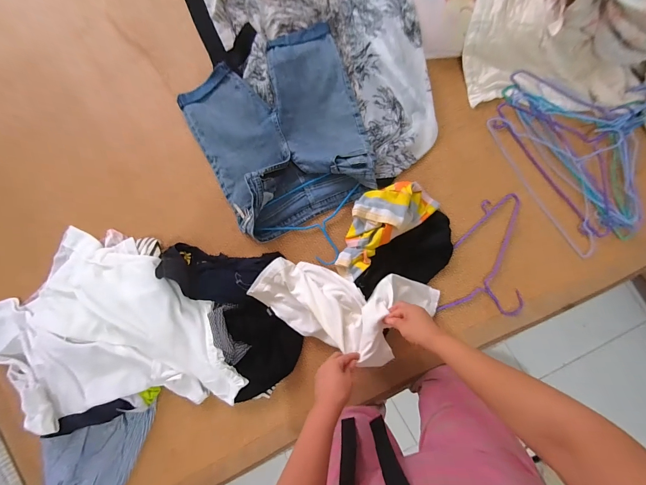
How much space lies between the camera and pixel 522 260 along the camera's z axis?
688 millimetres

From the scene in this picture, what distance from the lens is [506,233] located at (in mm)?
697

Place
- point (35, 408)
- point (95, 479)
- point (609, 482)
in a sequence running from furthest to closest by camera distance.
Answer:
point (95, 479) → point (35, 408) → point (609, 482)

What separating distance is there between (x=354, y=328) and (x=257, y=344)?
26.3 centimetres

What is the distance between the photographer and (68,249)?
76.7cm

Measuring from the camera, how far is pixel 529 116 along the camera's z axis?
69.4 centimetres

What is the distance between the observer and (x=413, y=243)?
711 mm

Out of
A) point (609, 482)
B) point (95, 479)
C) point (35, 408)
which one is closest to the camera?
point (609, 482)

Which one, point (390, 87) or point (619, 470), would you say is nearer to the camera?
point (619, 470)

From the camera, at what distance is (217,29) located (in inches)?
30.94

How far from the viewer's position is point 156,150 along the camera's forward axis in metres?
0.796

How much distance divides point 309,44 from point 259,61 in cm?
13.8

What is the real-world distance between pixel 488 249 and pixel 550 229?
0.146 metres

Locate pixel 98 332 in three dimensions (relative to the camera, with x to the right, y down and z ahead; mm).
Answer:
(-553, 222, 708)

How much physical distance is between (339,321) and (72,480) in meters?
0.819

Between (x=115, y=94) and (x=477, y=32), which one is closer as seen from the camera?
(x=477, y=32)

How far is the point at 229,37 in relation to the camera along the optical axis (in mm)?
782

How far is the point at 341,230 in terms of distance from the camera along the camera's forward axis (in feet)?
2.435

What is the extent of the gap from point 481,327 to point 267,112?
75.3 cm

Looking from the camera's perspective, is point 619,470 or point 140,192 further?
point 140,192

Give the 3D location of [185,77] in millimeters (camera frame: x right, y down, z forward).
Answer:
(-376, -450, 786)

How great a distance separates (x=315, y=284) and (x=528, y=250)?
1.682ft

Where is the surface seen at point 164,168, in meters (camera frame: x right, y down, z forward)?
(-0.436, -0.204, 0.794)
